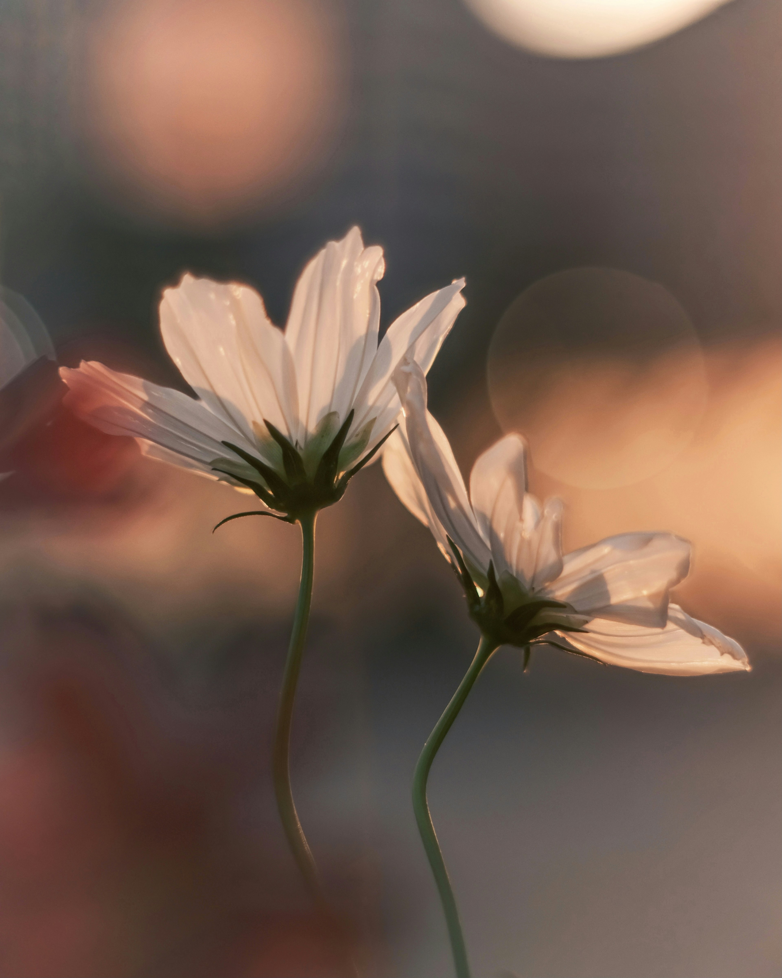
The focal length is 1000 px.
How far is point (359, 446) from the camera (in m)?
0.19
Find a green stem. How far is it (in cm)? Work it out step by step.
Pixel: (286, 721)
Edge pixels: (304, 515), (316, 903)
Apparent size = sqrt((316 - 304)**2 + (903 - 515)**2) = 388 px
Physical size ~ 6.1 cm
Distance = focal length * physical size / apparent size = 1000 * 6.1 / 388 = 15.7 cm
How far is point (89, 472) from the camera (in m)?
0.24
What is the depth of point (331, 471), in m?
0.19
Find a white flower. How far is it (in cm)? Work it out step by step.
Pixel: (276, 377)
Edge pixels: (94, 425), (463, 304)
Apparent size = sqrt((463 - 94)**2 + (425 - 304)**2) = 388 px
Physical size ~ 7.1 cm
Distance = focal length * physical size / apparent size = 1000 * 7.1 / 388 = 18.3 cm
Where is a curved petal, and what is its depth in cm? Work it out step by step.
Pixel: (439, 469)
Edge pixels: (400, 368), (482, 573)
Apparent size = sqrt((482 - 400)**2 + (573 - 368)**2) = 221 px
Physical size ~ 3.5 cm
Distance = focal length * physical size / apparent size = 1000 * 3.5 / 221 = 15.8 cm
